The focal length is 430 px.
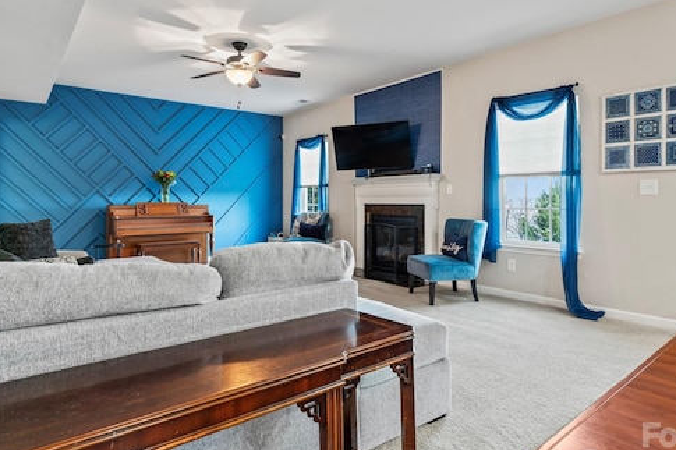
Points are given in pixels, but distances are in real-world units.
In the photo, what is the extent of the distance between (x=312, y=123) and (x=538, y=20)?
4053 mm

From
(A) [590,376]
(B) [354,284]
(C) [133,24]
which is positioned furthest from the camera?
(C) [133,24]

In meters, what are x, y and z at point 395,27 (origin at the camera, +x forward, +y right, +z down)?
(3.72, 0.51, -1.76)

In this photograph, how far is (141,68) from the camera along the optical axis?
4902mm

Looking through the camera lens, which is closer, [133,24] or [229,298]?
[229,298]

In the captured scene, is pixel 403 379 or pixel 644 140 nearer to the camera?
pixel 403 379

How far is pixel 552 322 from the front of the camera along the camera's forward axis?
141 inches

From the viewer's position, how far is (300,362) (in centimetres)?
107

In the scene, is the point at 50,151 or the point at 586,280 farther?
the point at 50,151

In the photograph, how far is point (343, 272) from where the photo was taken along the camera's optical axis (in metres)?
1.69

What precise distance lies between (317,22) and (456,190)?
2396 millimetres

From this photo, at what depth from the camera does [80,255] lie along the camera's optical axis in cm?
382

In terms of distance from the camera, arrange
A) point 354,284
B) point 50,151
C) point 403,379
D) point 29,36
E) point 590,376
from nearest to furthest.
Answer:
1. point 403,379
2. point 354,284
3. point 590,376
4. point 29,36
5. point 50,151

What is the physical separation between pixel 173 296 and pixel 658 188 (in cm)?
375

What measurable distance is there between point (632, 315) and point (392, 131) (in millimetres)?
3196

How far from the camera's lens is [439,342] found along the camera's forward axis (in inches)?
79.2

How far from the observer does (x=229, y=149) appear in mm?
7055

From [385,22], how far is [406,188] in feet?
7.20

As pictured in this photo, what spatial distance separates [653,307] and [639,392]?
1.48 m

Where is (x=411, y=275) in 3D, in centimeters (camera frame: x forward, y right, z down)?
(464, 80, 54)

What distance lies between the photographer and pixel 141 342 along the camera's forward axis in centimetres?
121

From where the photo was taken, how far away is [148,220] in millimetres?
5852

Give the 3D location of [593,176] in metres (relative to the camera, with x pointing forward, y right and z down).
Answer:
(3.75, 2.26, -0.44)
